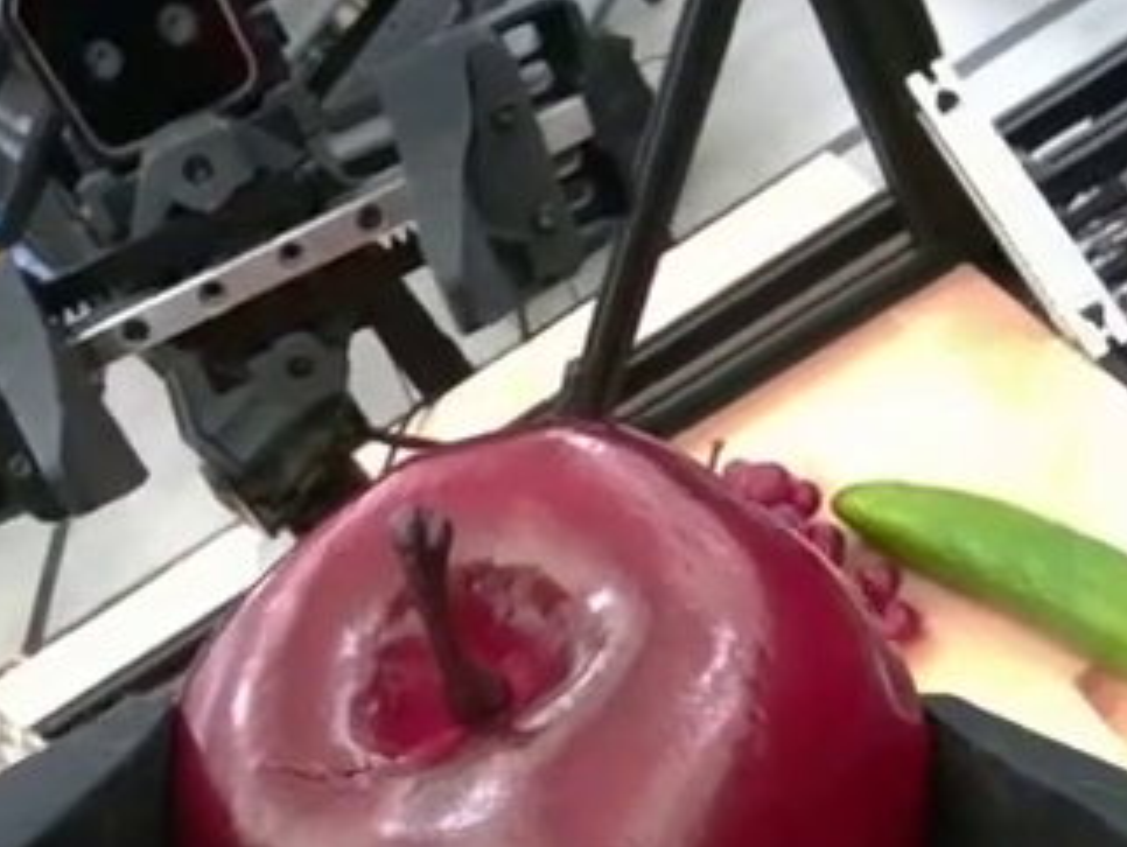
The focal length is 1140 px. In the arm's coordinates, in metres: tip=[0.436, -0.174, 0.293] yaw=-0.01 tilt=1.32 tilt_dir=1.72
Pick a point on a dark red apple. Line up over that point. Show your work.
Dark red apple: pixel (554, 747)
Going straight down, the gripper lands at: (547, 751)
Gap right in the picture ≈ 0.008 m
Gap up in the picture ≈ -0.017 m
Picture right, in the arm's axes = (cos(yaw), sin(yaw)) = (cos(-0.01), sin(-0.01)) = (1.000, -0.010)
Picture up, in the arm's axes = (-sin(yaw), cos(yaw)) = (0.010, 1.000)
Move = gap right × picture right + gap up × picture up = 0.008 × (1.000, -0.010) + (-0.017) × (0.010, 1.000) = (0.008, -0.017) m
Target = tip + move = (0.436, -0.174) + (0.008, -0.017) = (0.444, -0.191) m
Distance to move = √(0.008² + (-0.017)²) = 0.019 m
Lined up to begin with (within 0.02 m)? 0.019 < 0.02, so yes
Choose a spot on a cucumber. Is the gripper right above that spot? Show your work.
Cucumber: pixel (1020, 561)
Going straight down, the gripper lands at: (547, 751)
Gap right in the picture ≈ 0.080 m
Gap up in the picture ≈ 0.246 m
Picture right, in the arm's axes = (cos(yaw), sin(yaw)) = (cos(-0.01), sin(-0.01)) = (1.000, -0.010)
Picture up, in the arm's axes = (-sin(yaw), cos(yaw)) = (0.010, 1.000)
Move = gap right × picture right + gap up × picture up = 0.080 × (1.000, -0.010) + 0.246 × (0.010, 1.000) = (0.082, 0.245) m
Target = tip + move = (0.436, -0.174) + (0.082, 0.245) = (0.518, 0.071) m
Distance to move = √(0.082² + 0.245²) = 0.258 m
Lined up (within 0.02 m)? 0.258 ≥ 0.02, so no
